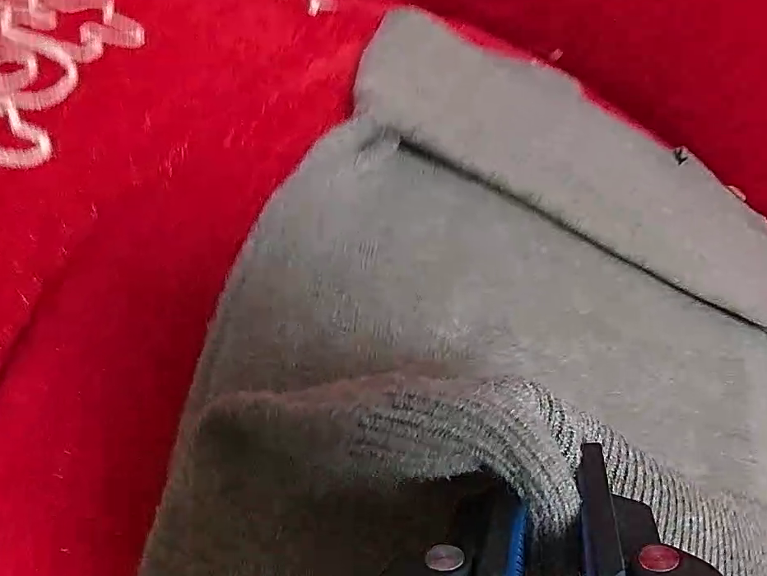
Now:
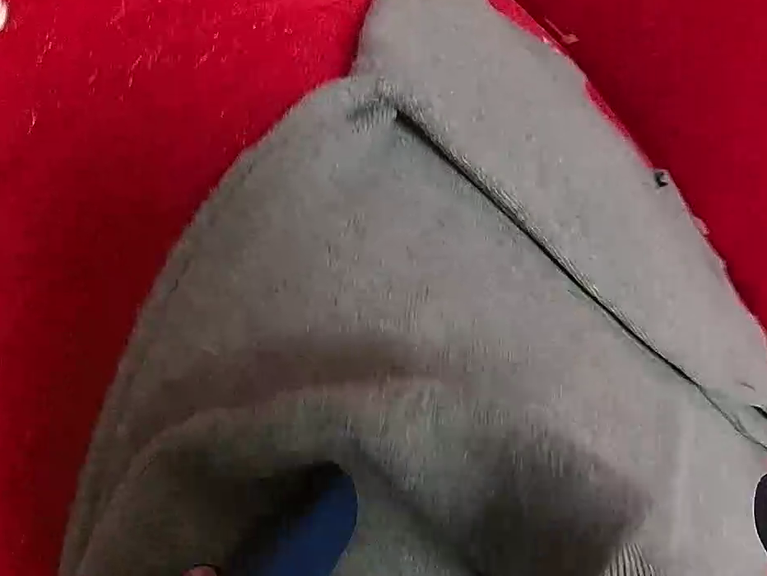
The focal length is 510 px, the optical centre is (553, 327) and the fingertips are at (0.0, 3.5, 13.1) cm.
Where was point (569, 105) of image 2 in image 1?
[567, 107]
